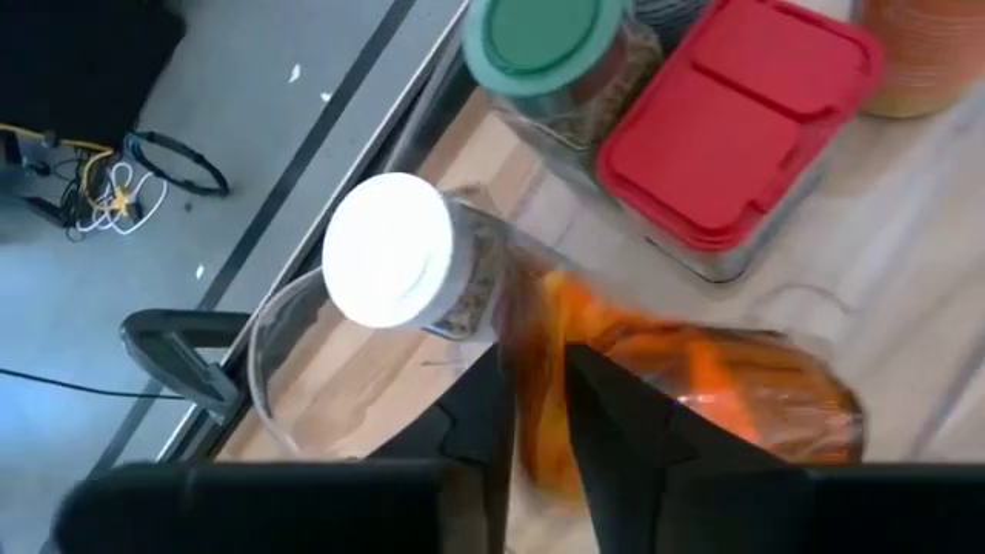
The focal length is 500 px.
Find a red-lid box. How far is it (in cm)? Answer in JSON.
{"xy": [736, 114], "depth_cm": 12.9}
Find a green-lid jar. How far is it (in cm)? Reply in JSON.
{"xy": [537, 43], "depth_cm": 12.6}
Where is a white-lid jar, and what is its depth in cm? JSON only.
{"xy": [404, 253], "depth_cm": 13.5}
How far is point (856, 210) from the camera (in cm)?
18.7
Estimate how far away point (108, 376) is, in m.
1.758
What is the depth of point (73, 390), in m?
1.844
